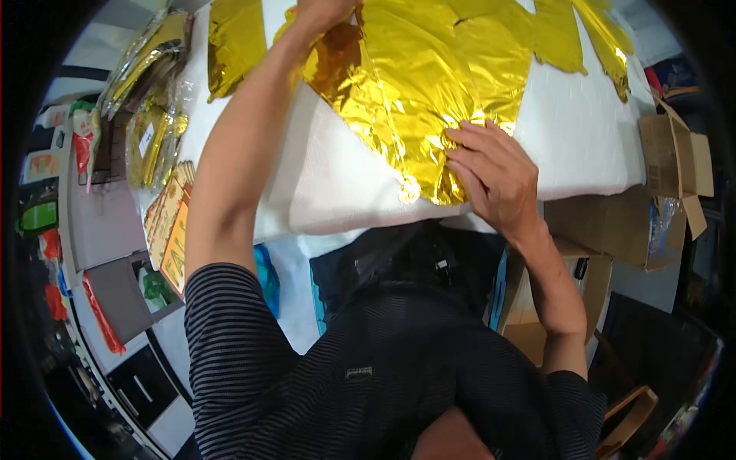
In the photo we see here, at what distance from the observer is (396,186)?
0.883ft

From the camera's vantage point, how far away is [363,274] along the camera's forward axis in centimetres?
45.2

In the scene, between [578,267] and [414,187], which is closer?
[414,187]

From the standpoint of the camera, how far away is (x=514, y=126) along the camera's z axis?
23.2 cm

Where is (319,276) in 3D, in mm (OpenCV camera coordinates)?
(-131, 73, 532)

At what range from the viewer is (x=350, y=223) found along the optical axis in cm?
29.6

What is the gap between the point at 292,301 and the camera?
100.6 cm

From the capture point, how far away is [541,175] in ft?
0.815

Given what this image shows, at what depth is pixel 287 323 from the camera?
1.032 meters

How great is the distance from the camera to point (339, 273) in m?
0.477

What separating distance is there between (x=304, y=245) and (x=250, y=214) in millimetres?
299

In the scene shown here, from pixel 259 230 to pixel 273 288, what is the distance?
0.750m

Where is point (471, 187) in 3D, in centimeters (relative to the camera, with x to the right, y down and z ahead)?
(10.6, -6.3, 24.3)

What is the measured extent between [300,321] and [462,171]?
100.9cm

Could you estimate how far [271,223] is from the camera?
0.296 meters

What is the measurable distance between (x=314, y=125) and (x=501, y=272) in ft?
1.922

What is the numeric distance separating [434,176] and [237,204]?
0.211 meters

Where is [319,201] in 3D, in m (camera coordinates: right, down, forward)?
(-0.070, -0.053, 0.282)

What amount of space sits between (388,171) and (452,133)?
0.293ft
